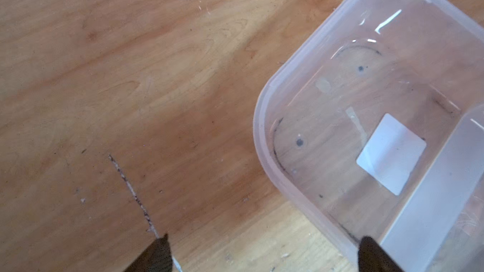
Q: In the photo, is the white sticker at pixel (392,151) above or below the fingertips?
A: above
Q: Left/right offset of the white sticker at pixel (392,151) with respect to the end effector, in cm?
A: right by 9.4
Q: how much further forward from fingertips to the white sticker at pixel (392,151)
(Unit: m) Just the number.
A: 0.080
